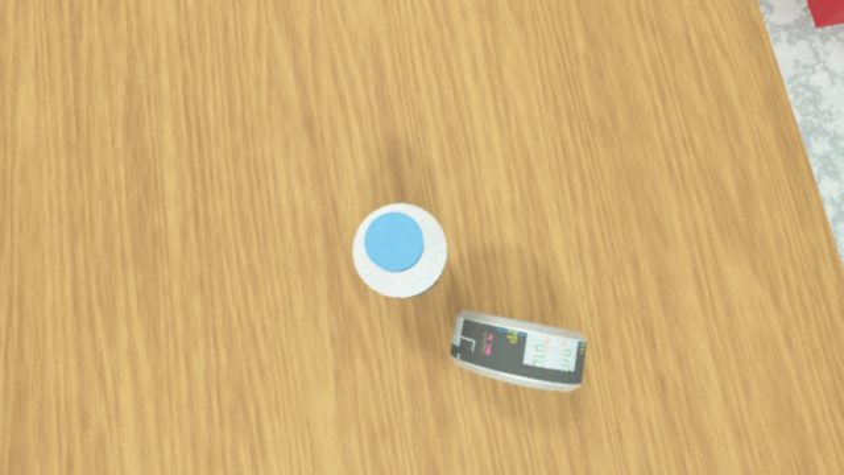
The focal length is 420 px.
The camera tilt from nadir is 8 deg.
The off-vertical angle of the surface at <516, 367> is 80 deg.
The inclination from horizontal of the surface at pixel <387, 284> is 59 deg.
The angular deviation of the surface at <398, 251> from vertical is 90 deg.
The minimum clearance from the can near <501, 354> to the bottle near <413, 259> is 2.5 centimetres.
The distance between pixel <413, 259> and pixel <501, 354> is 8.2 centimetres.
